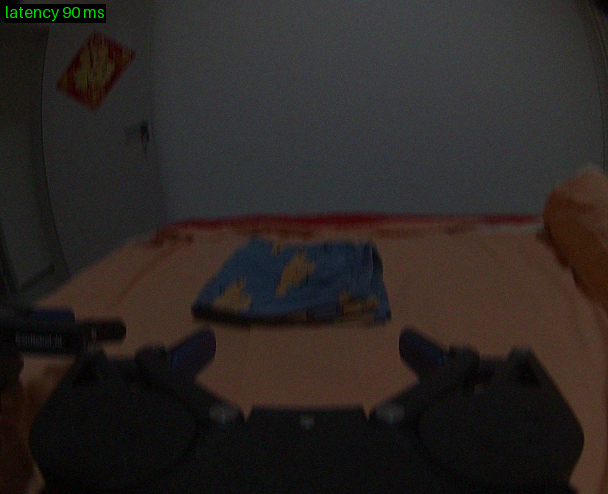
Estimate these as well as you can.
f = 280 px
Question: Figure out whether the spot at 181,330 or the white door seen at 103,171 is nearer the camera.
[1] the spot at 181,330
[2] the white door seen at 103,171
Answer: 1

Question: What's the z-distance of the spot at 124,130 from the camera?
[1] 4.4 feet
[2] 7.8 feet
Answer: 1

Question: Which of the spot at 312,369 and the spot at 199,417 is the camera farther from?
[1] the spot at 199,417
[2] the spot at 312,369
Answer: 2

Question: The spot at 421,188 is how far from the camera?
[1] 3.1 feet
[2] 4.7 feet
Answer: 2

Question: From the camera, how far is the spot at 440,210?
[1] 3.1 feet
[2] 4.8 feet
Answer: 2

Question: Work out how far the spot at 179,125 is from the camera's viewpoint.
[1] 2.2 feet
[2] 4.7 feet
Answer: 2

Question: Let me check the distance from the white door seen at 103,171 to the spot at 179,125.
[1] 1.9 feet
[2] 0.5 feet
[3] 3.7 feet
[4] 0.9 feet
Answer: 1

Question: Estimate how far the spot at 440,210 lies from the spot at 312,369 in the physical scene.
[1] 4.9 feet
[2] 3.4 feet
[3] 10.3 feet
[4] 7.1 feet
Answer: 1

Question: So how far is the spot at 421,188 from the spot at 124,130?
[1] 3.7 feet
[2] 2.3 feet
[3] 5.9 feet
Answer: 3

